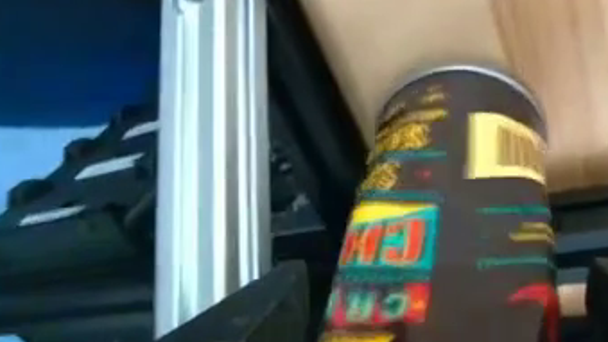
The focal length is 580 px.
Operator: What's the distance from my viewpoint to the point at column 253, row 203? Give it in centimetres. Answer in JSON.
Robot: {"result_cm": 14.4}
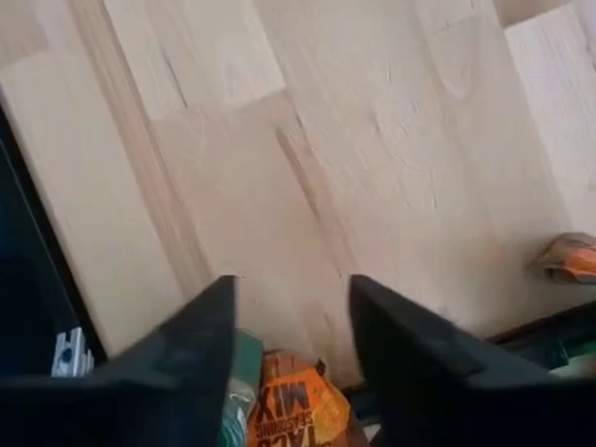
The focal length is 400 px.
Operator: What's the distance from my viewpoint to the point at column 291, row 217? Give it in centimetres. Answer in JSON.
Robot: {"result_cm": 27.2}
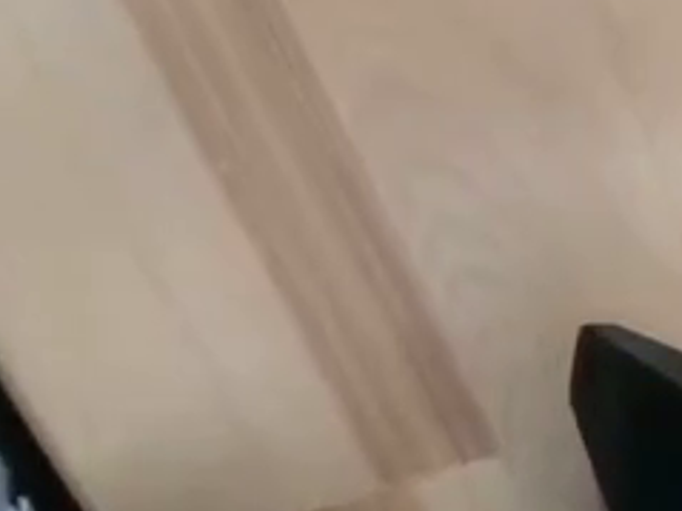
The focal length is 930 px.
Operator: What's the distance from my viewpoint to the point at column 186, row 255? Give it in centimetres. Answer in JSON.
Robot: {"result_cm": 18.2}
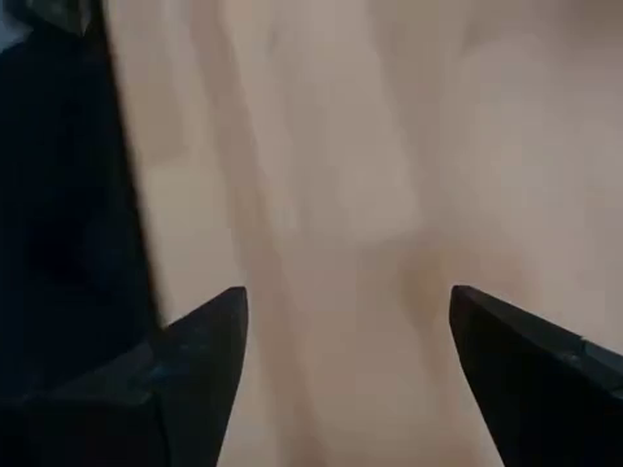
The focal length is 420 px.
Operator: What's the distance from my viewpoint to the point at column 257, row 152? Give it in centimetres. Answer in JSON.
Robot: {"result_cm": 27.8}
